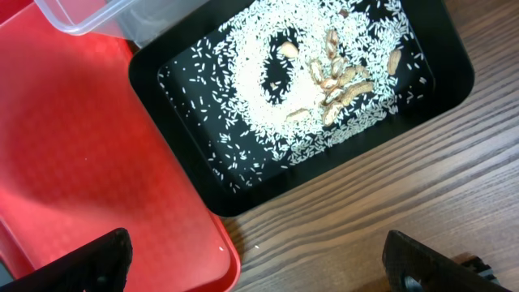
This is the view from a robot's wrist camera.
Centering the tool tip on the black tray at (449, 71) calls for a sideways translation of 17.5 centimeters right.
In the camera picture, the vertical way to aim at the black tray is up.
